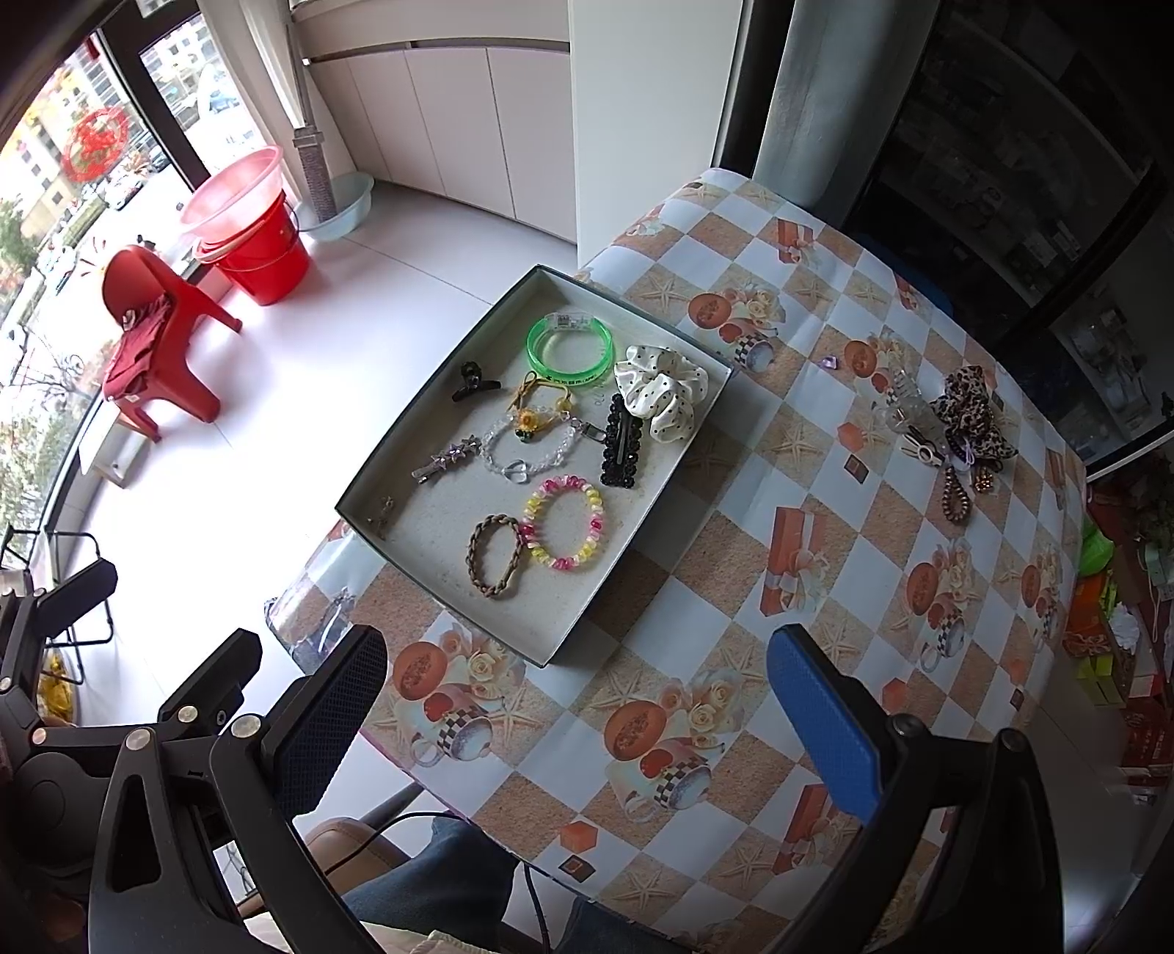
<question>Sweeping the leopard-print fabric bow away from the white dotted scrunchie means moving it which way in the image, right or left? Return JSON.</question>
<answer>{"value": "right"}</answer>
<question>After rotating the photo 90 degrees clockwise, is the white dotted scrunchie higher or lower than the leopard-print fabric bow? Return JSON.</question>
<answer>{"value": "higher"}</answer>
